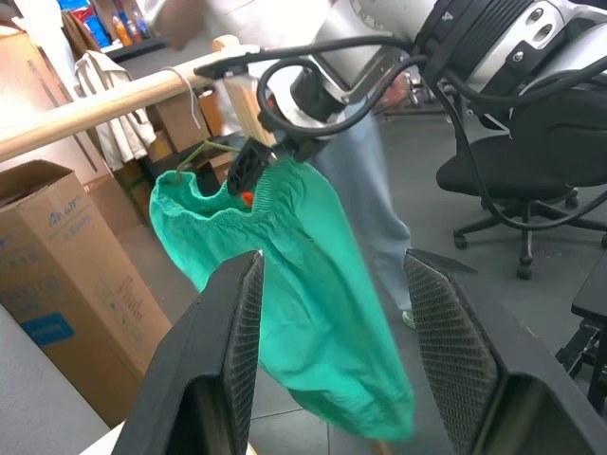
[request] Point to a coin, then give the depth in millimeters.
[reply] no coin visible
